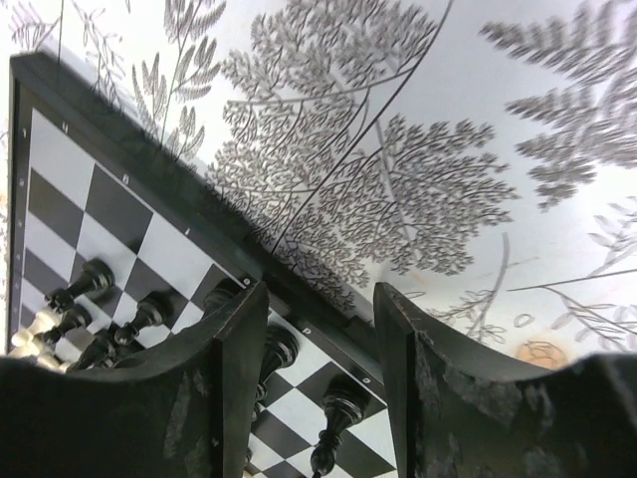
Of pixel (x=282, y=414) and pixel (x=318, y=377), nearest the camera position is pixel (x=318, y=377).
Pixel (x=282, y=414) and pixel (x=284, y=32) are 176 millimeters apart.
Pixel (x=284, y=32) is at a depth of 119 millimeters.
Out of pixel (x=286, y=317) and pixel (x=105, y=290), closest to the camera is pixel (x=286, y=317).
Looking through the camera, pixel (x=274, y=92) is about 130 millimeters away.
The distance from the camera to pixel (x=487, y=327) is 144 millimeters.
